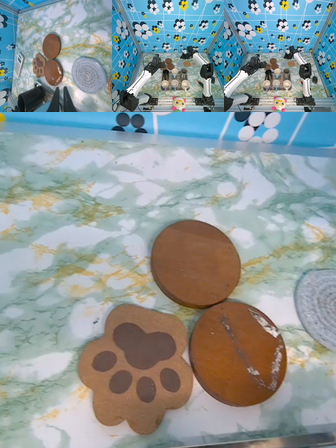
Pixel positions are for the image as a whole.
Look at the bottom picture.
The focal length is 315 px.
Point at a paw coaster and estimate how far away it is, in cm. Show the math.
Position in the image: (137, 369)
Edges: (80, 355), (192, 384)
Apparent size = √((192 - 80)² + (384 - 355)²) = 116 px
Physical size ≈ 11.9 cm
Distance = focal length × physical size / apparent size = 315 × 11.9 / 116 = 32.3 cm
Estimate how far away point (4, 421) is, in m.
0.294
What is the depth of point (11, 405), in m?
0.300
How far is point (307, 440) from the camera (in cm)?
32.1
